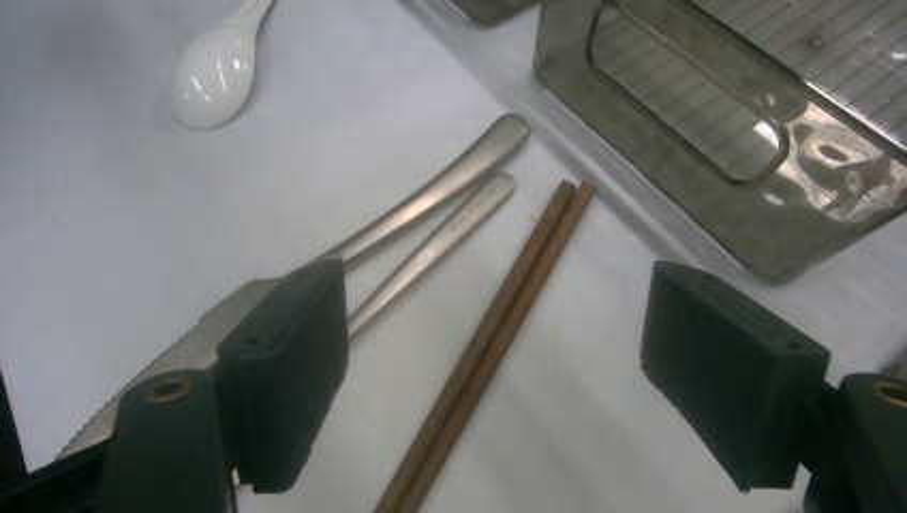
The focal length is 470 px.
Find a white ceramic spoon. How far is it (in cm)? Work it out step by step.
Pixel: (214, 69)
Edges: (185, 52), (254, 70)
Size in the image = √((254 - 185)² + (70 - 52)²) = 71 px
True size ≈ 3.4 cm
Distance from the camera = focal length · true size / size in the image = 470 · 3.4 / 71 = 22.5 cm
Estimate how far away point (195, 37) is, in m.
0.254
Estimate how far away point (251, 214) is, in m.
0.205
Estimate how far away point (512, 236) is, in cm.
19.6
